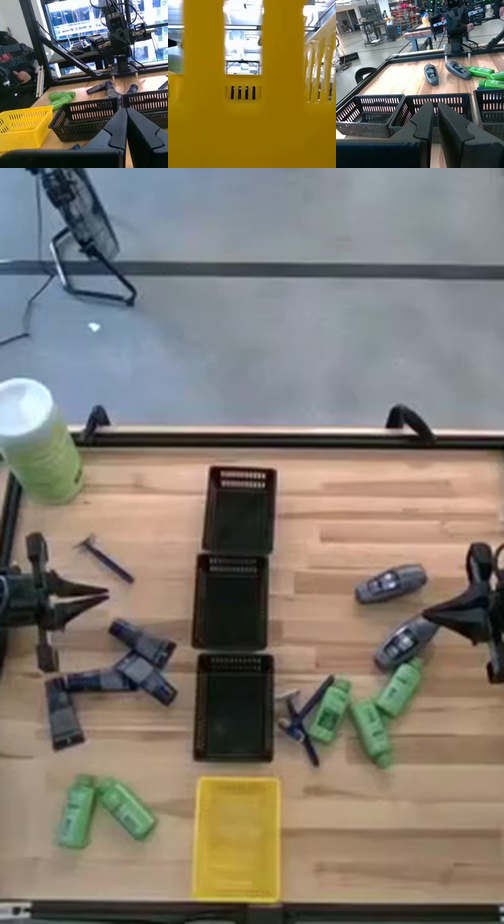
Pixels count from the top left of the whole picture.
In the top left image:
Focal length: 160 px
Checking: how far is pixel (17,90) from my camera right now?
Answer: Maybe 862mm.
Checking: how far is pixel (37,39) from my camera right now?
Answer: Maybe 738mm.
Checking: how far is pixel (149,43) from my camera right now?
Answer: Maybe 3248mm.
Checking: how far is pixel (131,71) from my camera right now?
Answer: Maybe 714mm.
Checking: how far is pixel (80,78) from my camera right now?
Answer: Maybe 778mm.
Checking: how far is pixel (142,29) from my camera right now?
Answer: Maybe 558mm.
